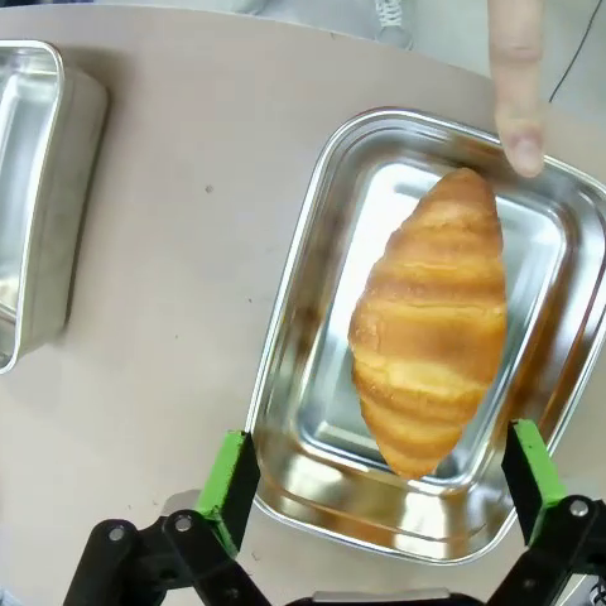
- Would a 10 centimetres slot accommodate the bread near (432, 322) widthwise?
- yes
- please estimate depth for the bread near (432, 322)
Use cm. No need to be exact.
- It's about 18 centimetres away.
